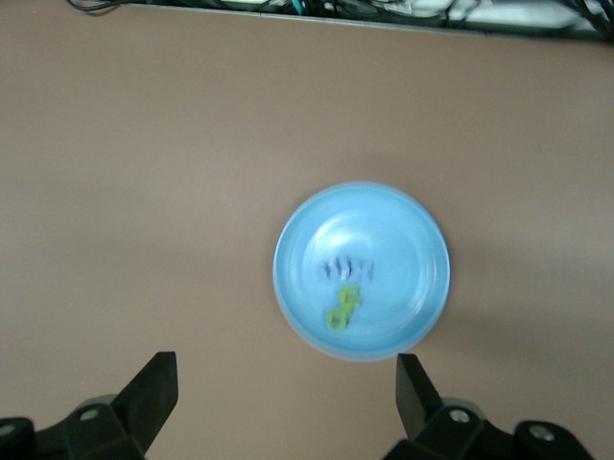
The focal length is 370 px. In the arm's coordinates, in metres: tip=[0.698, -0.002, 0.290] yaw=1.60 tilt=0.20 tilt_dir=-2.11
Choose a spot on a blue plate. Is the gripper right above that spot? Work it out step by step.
Blue plate: at (361, 264)
Going straight down, the gripper lands at: (342, 290)
Gap right in the image: about 0.022 m
Gap up in the image: about 0.031 m
Image right, in the arm's axes = (cos(yaw), sin(yaw)) = (cos(1.60), sin(1.60)) = (-0.029, 1.000)
Image up, in the arm's axes = (-sin(yaw), cos(yaw)) = (-1.000, -0.029)
Move = gap right * image right + gap up * image up = 0.022 * (-0.029, 1.000) + 0.031 * (-1.000, -0.029) = (-0.032, 0.021) m
Goal = tip + move = (0.698, -0.002) + (-0.032, 0.021) = (0.666, 0.019) m
Length of the move = sqrt((-0.032)^2 + 0.021^2) = 0.038 m
Lined up (within 0.02 m)? 0.038 >= 0.02, so no
